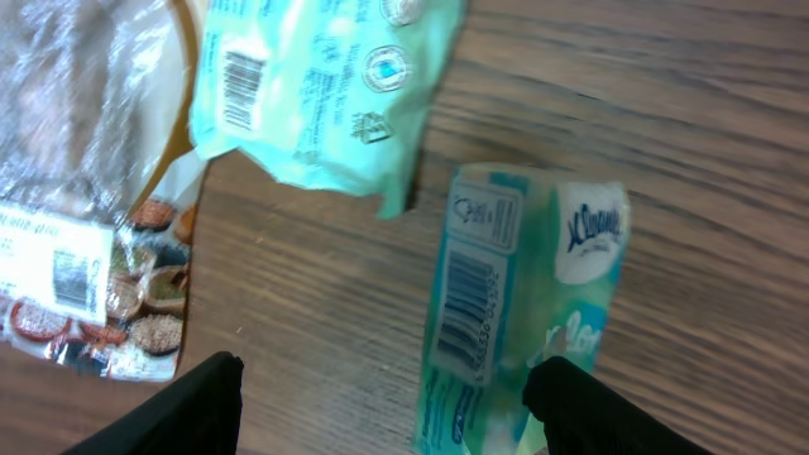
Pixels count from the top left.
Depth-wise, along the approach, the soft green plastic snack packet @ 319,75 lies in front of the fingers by 0.053 metres.
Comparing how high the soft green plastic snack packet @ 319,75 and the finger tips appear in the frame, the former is higher.
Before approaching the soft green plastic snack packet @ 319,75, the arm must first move 0.024 metres to the left and 0.062 metres up.
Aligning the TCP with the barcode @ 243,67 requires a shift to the left.
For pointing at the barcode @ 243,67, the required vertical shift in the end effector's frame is up.
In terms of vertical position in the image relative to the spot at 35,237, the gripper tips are further down.
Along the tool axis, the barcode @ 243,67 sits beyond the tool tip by 0.060 metres.
